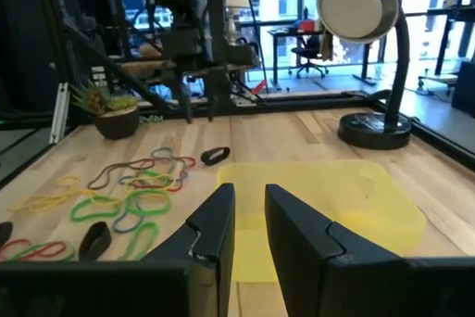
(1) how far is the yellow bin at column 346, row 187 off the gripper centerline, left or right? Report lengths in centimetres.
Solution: Right 13.3 centimetres.
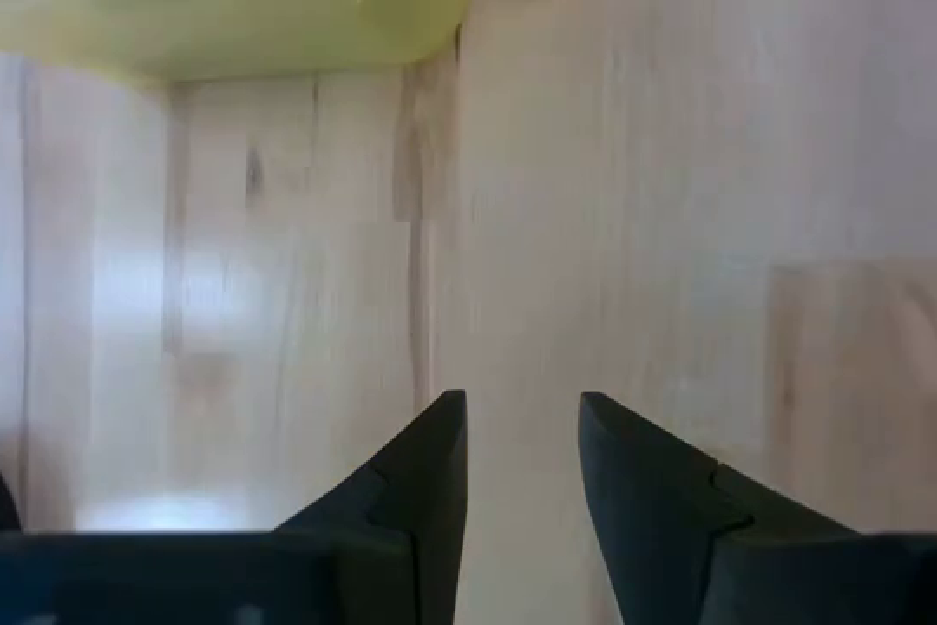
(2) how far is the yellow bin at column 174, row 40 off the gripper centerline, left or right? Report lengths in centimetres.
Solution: Left 10.3 centimetres.
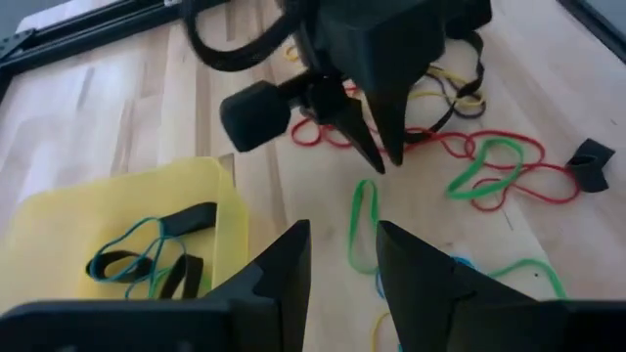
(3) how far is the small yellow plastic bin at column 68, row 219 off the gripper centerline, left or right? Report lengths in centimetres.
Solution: Left 23.5 centimetres.
